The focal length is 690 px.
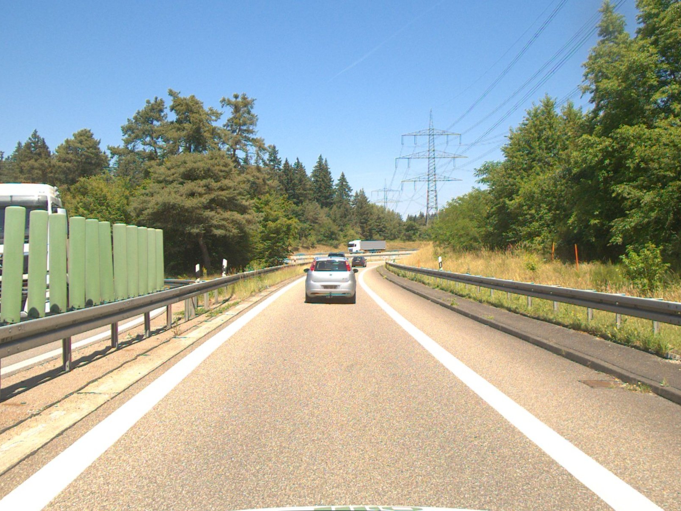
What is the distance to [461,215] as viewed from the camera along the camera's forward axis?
61272 mm

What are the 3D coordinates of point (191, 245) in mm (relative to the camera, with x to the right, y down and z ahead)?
(-10463, -632, 48129)

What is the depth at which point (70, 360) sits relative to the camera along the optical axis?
32.9 ft

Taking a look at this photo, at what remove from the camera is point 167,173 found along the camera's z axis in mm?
49990

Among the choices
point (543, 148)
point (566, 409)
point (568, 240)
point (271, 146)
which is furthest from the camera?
point (271, 146)

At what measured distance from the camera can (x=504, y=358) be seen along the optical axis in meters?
10.5

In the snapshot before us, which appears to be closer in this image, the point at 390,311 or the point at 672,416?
the point at 672,416

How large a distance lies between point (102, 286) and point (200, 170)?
39925mm

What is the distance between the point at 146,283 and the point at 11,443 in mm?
7276

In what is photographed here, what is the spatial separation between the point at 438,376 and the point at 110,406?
13.4 feet

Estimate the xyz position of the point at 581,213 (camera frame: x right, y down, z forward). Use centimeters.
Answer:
(1044, -175, 2987)

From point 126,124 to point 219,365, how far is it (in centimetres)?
5258

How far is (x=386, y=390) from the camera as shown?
25.7 ft

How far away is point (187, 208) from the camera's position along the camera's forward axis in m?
44.8

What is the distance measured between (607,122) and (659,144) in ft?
14.8

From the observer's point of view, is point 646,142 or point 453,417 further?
point 646,142

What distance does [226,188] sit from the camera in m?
49.3

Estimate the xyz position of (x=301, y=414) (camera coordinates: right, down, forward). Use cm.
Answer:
(-37, 147, 667)

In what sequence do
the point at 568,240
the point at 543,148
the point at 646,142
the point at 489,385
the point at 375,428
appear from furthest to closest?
the point at 543,148 > the point at 568,240 > the point at 646,142 > the point at 489,385 > the point at 375,428

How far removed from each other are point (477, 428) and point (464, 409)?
80 cm

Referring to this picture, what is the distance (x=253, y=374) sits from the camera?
8762 millimetres

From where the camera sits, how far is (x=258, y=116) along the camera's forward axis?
6574 cm
